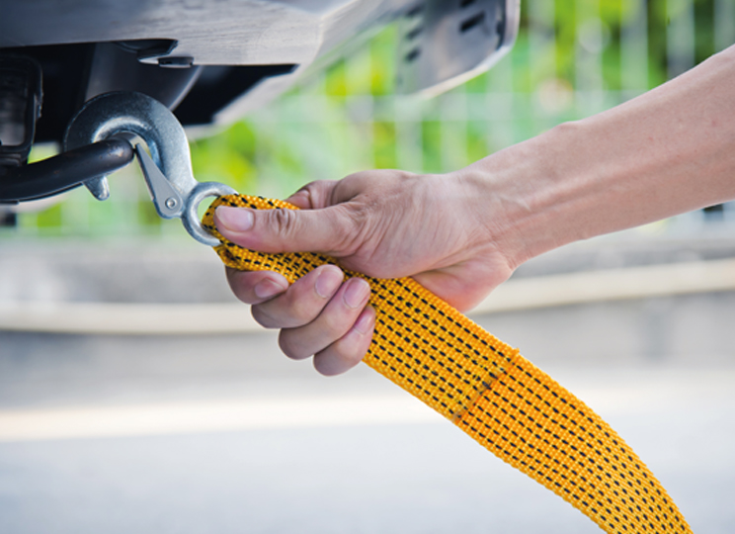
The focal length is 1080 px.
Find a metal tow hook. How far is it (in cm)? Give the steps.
Location: (161, 157)
Edges: (90, 100), (218, 240)
Span in pixels = √((218 − 90)² + (240 − 100)²) = 190 px
Real span ≈ 9.0 cm
Depth = focal length × real span ÷ span in pixels = 1080 × 9.0 ÷ 190 = 51.2 cm
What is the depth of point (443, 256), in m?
0.563
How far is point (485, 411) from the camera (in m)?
0.553
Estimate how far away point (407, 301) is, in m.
0.561
